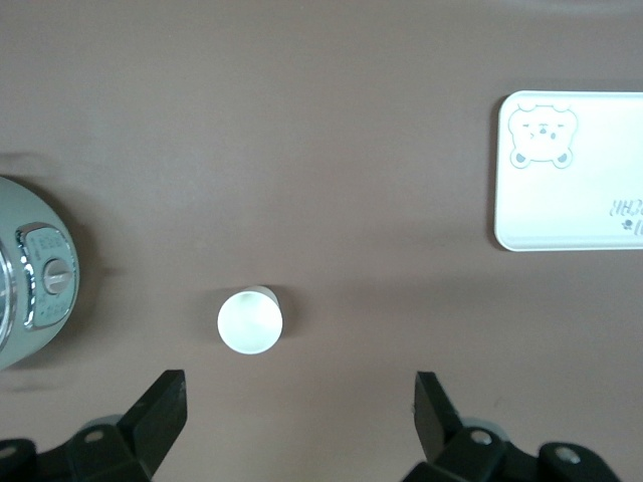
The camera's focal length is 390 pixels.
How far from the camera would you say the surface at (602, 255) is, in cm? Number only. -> 56.7
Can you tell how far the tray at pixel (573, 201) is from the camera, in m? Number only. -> 0.553
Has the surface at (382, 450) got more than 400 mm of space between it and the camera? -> yes
